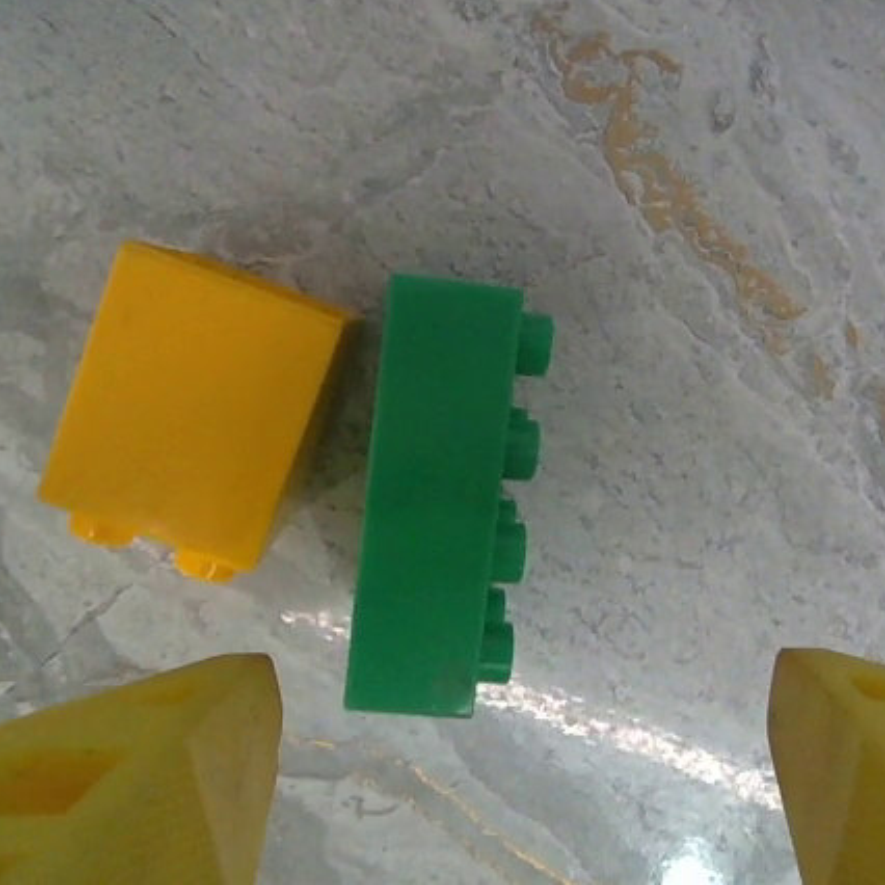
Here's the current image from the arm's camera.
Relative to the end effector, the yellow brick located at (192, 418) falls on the left.
